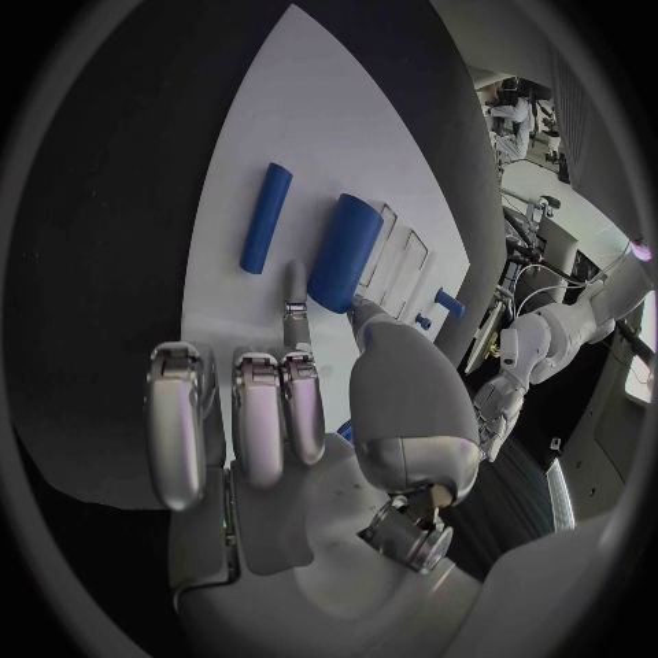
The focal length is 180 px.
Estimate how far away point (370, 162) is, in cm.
11.6
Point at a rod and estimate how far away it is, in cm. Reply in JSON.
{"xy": [265, 215], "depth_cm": 8.9}
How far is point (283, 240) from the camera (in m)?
0.113
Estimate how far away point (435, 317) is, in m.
0.272
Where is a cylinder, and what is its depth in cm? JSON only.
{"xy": [344, 251], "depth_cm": 11.1}
